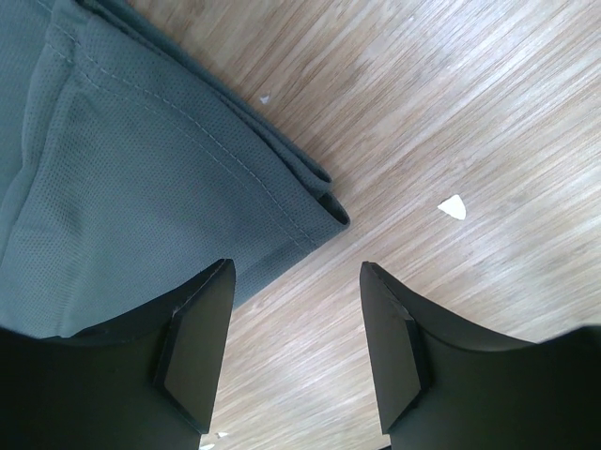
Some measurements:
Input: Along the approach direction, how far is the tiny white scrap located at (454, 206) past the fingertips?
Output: 0.9 inches.
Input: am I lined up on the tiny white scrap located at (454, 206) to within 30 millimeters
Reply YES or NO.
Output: NO.
